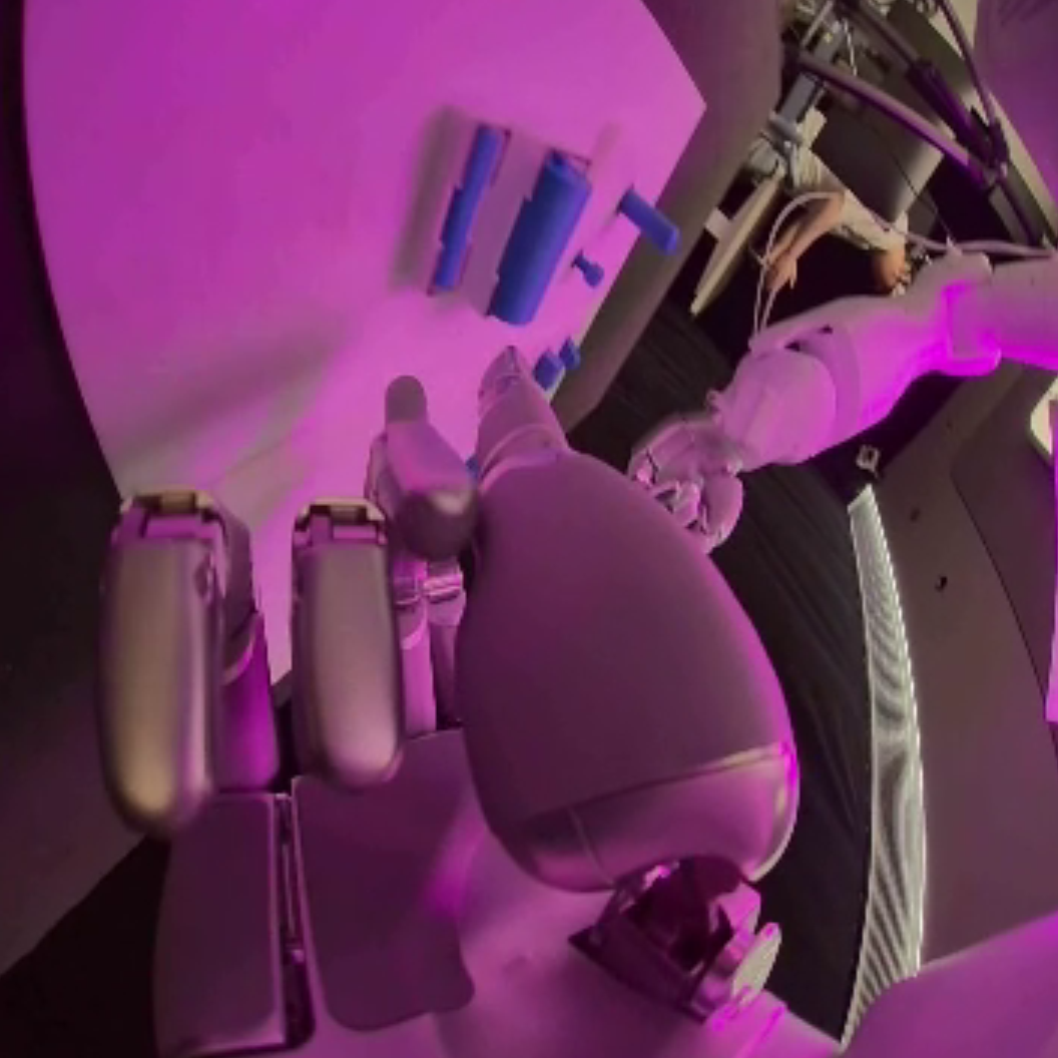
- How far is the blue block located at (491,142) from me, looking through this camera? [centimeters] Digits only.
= 11.1
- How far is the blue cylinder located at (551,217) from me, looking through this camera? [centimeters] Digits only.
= 14.5
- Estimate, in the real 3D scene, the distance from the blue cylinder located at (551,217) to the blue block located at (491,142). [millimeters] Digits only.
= 42
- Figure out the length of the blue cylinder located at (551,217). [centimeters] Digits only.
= 6.1
